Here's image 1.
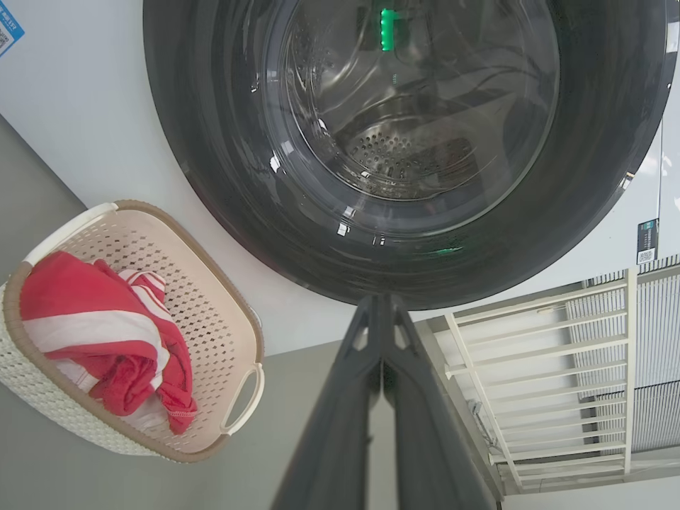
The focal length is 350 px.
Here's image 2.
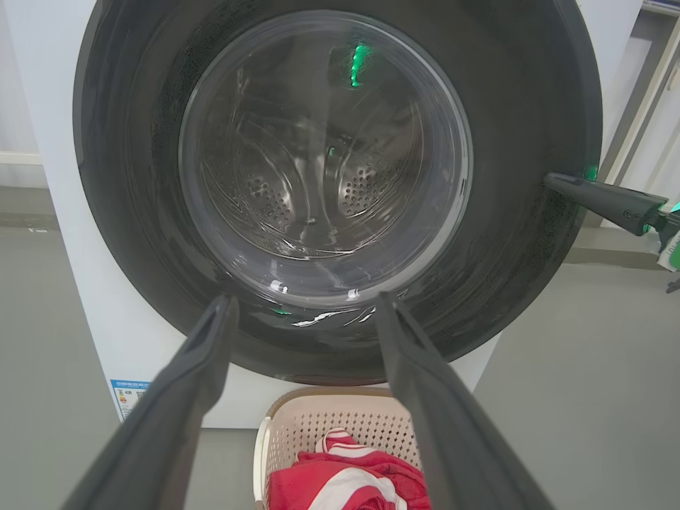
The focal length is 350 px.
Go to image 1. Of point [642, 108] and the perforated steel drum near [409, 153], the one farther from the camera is the perforated steel drum near [409, 153].
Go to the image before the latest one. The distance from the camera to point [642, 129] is 29.0cm.
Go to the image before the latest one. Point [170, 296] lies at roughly 55.2cm from the camera.
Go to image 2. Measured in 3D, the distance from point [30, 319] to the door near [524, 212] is 107.5cm.
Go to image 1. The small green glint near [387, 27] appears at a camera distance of 35.6cm.
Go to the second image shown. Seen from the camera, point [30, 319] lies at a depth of 77.6cm.
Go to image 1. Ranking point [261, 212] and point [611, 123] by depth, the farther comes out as point [261, 212].
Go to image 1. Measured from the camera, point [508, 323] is 172.6cm away.
